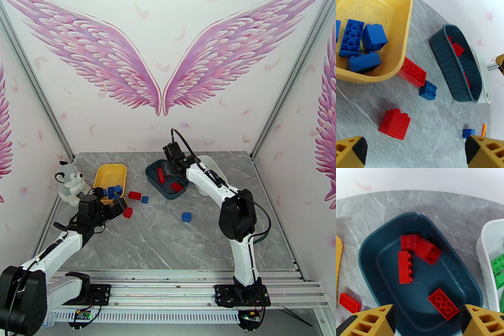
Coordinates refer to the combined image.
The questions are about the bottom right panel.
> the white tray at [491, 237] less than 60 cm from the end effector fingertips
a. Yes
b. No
a
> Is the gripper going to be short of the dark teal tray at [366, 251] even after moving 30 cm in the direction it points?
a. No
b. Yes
a
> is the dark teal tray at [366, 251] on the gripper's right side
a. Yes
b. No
b
